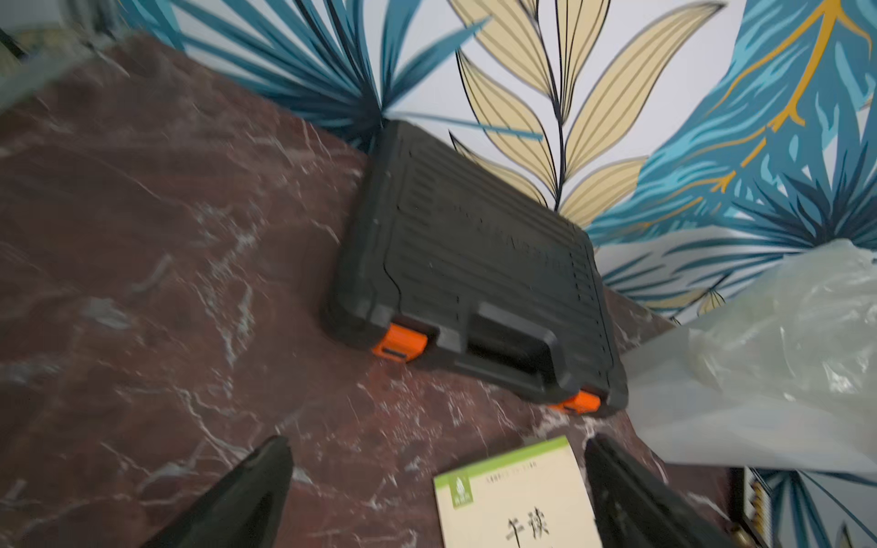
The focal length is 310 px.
Give the sideways, vertical and forward/back distances from the fingertips to the book.

Right: 75 mm, down: 238 mm, forward: 113 mm

